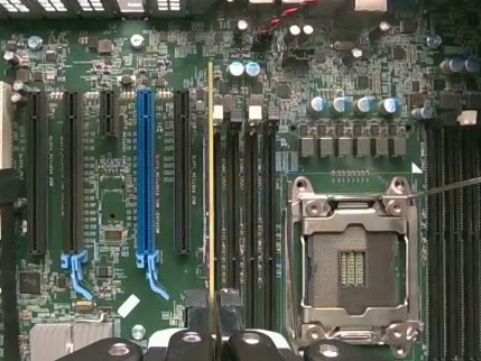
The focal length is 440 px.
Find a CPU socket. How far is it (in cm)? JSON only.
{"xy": [354, 286], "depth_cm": 24.7}
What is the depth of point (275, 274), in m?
0.247
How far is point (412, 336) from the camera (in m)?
0.245
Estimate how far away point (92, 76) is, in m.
0.252
